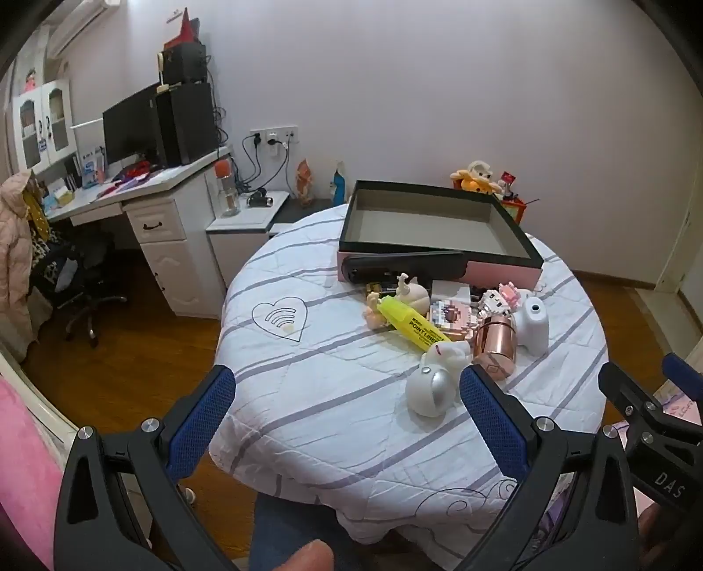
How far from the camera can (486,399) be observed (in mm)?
82

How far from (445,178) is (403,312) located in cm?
119.4

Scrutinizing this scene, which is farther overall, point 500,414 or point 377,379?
point 377,379

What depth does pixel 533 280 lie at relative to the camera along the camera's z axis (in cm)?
30.8

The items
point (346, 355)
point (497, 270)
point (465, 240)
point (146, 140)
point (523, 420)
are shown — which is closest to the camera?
point (523, 420)

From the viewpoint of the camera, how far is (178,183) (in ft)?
2.81

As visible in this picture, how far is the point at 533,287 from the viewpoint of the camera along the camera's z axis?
0.32 metres

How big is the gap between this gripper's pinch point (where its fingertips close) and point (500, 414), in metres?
0.08

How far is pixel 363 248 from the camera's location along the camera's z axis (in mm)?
318

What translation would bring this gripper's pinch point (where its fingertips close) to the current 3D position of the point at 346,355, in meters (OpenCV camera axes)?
(0.001, 0.030, 0.130)

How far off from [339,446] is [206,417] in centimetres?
14.6

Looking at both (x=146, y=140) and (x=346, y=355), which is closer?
(x=346, y=355)

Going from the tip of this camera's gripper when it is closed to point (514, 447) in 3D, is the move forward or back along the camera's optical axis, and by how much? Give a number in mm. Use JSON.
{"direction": "back", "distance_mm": 71}

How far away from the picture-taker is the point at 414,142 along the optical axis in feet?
3.64

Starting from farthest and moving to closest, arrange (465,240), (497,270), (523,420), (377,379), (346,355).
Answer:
(465,240) > (497,270) > (346,355) > (377,379) > (523,420)

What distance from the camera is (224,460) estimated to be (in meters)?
0.28

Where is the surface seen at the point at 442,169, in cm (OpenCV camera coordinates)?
(48.2, -59.1, 117.9)

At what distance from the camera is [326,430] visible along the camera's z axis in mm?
202

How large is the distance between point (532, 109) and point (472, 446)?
148.4cm

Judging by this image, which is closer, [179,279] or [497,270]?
[497,270]

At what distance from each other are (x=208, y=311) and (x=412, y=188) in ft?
3.66

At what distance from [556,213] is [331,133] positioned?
1.36 m

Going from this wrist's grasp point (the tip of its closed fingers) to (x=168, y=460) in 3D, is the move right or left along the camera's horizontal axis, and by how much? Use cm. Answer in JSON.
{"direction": "left", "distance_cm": 5.1}

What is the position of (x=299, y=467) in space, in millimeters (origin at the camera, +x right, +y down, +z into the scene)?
(-38, 149, 188)

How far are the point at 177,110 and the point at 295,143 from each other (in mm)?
593

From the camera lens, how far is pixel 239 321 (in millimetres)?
294

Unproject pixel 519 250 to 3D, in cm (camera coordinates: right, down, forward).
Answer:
(27.1, -6.0, 35.5)
